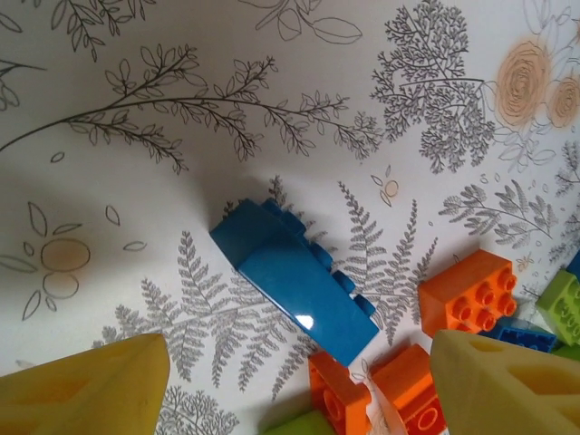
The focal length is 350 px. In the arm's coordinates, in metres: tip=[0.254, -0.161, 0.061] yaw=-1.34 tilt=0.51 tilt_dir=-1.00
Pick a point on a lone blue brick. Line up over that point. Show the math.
Lone blue brick: pixel (294, 282)
Going straight down, the gripper lands at: (272, 315)
Gap right in the picture: about 0.007 m
Gap up in the picture: about 0.010 m
Picture right, in the arm's axes = (cos(yaw), sin(yaw)) = (cos(-1.34), sin(-1.34)) = (0.229, -0.973)
Picture up, in the arm's axes = (-sin(yaw), cos(yaw)) = (0.973, 0.229)
Move = gap right * picture right + gap up * picture up = 0.007 * (0.229, -0.973) + 0.010 * (0.973, 0.229) = (0.011, -0.005) m
New position = tip + move = (0.254, -0.161) + (0.011, -0.005) = (0.265, -0.166) m
Distance to move = sqrt(0.011^2 + (-0.005)^2) = 0.012 m
Lined up before the move (within 0.02 m)? 0.012 < 0.02, so yes
